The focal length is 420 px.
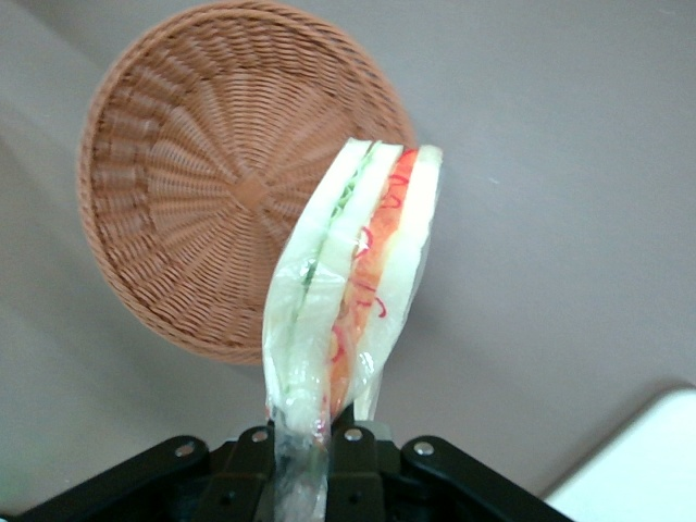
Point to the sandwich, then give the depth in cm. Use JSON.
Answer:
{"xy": [355, 284], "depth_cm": 15.8}

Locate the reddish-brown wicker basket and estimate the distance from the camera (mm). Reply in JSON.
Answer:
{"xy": [206, 184], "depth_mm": 392}

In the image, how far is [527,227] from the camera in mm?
372

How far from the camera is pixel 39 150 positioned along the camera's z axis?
0.423m

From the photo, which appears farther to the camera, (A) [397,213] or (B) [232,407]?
(B) [232,407]

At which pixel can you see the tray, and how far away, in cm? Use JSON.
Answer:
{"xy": [642, 463], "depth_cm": 38.5}

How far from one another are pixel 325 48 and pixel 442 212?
16.6 cm

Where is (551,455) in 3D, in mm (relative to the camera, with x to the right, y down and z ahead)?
(191, 179, 398)

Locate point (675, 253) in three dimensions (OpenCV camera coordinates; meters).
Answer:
(0.278, -0.011, 0.359)

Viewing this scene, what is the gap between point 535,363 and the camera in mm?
388

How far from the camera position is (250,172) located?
383mm

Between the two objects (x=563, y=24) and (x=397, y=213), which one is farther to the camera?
(x=563, y=24)

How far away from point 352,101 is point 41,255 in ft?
1.184

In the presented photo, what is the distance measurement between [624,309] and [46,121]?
578 mm

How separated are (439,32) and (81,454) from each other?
1.864ft

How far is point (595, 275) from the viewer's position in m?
0.370

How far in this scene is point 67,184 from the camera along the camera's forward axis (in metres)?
0.425

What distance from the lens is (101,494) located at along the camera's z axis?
0.092 m

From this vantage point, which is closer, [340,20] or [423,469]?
[423,469]

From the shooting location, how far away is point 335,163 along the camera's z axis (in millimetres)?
196
